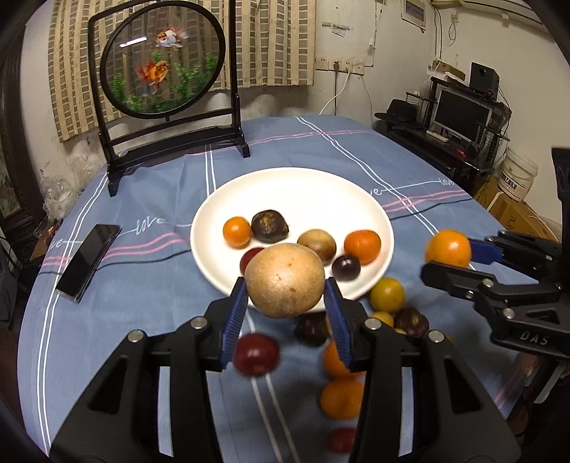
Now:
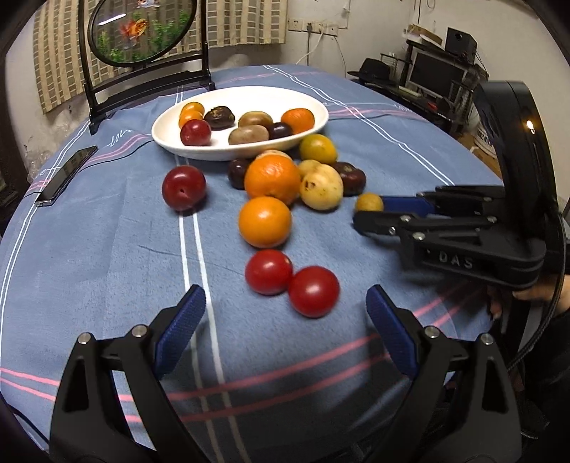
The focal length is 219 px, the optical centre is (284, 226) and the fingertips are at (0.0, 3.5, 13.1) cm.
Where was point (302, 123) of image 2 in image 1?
[370, 252]
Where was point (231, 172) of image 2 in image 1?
[302, 334]
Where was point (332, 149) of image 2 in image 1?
[401, 293]
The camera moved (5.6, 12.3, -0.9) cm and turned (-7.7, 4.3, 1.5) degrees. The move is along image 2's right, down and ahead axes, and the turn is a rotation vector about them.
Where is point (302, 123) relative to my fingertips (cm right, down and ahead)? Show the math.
Match in image 1: (370, 252)
Lens distortion: too large to triangulate
Depth by eye ~ 24.9 cm
Right of the camera ~ 2.2 cm
Down from the camera ~ -12.7 cm
From the fingertips = (right, down, depth) - fingertips = (2.2, -12.7, 24.9) - (0.0, 3.5, 13.1) = (2.2, -16.2, 11.8) cm
Between the fingers? no
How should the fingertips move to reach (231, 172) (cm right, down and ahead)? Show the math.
Match in image 1: (302, 334)
Lens distortion: too large to triangulate
Depth by eye ~ 19.7 cm
Right of the camera ~ -5.0 cm
Down from the camera ~ -5.0 cm
From the fingertips = (right, down, depth) - fingertips = (-5.0, -5.0, 19.7) - (0.0, 3.5, 13.1) = (-5.0, -8.5, 6.6) cm
Between the fingers? no
